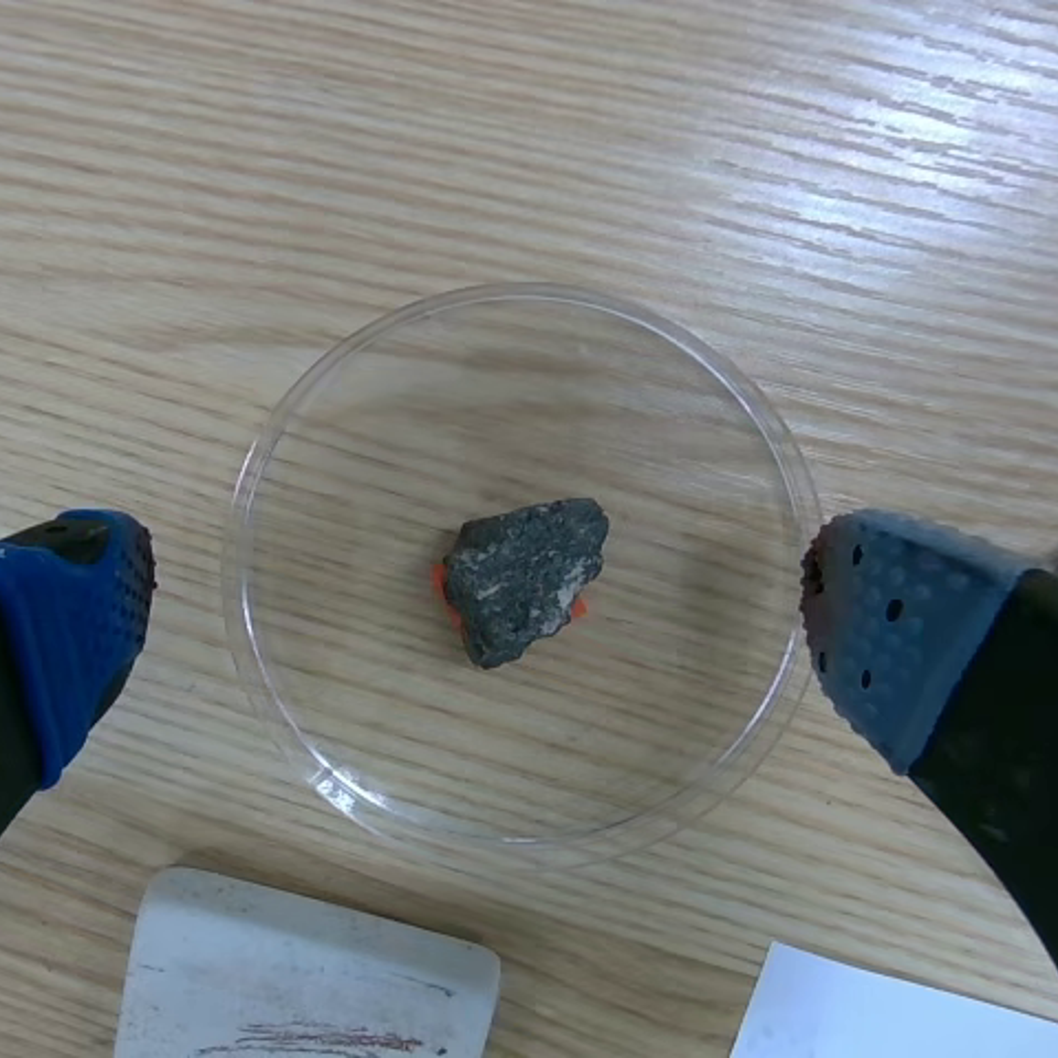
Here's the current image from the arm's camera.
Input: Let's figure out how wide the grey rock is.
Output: 2.8 cm.
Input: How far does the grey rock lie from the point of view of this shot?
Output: 13.1 cm.
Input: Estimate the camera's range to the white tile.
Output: 14.6 cm.
